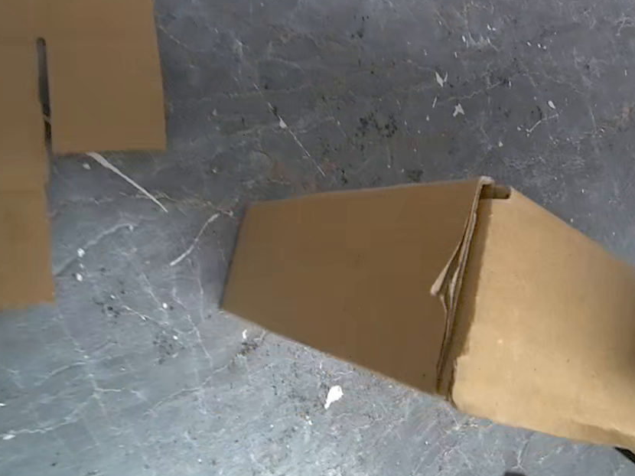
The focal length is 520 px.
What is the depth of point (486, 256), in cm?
12.2
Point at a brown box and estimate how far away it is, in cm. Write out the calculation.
Pixel: (444, 285)
Edge pixels: (463, 410), (546, 211)
Span in pixels = sqrt((546 - 463)^2 + (410 - 211)^2) = 216 px
Physical span ≈ 5.0 cm
Depth = focal length * physical span / span in pixels = 520 * 5.0 / 216 = 12.0 cm
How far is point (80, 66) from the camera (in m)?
0.22
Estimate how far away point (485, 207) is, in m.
0.13
